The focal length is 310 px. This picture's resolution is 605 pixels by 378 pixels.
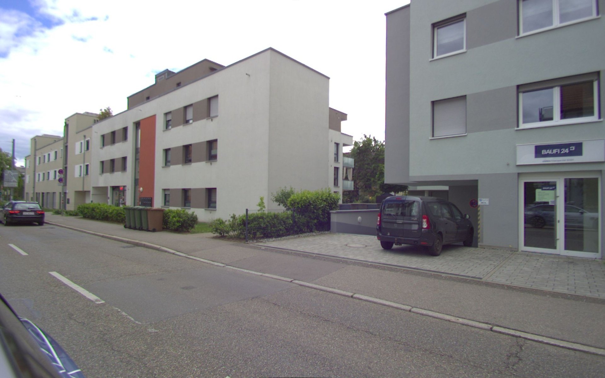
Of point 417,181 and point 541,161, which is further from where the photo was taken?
point 417,181

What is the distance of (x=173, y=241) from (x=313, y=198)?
5819 millimetres

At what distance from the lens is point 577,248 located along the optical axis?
8.84m

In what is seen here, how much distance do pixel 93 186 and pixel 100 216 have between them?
1767 cm

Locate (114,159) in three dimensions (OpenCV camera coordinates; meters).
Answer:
(-18.17, -2.78, 31.17)

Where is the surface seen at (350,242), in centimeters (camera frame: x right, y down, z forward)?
(186, 187, 1109)

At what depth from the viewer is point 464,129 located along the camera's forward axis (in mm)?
10666

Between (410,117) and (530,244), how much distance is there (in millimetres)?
6100

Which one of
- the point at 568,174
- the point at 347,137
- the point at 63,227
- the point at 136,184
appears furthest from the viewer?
the point at 347,137

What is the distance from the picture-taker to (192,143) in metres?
21.7

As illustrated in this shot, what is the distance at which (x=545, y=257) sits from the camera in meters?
8.59

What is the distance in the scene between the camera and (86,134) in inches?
1482

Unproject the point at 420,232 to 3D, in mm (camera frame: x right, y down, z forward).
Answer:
(3253, 1146, 8363)

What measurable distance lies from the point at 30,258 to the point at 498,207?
521 inches

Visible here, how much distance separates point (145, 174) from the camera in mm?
26666

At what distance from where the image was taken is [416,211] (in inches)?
337

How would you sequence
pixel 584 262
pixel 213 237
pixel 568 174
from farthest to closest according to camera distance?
pixel 213 237, pixel 568 174, pixel 584 262

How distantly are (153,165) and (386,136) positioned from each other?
1969 cm

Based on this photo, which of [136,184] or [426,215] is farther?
[136,184]

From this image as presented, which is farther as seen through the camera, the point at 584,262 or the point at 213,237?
the point at 213,237

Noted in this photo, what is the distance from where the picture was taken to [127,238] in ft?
39.4

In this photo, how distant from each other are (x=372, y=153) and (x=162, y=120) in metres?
29.4

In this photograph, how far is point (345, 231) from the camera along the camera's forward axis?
46.8 feet
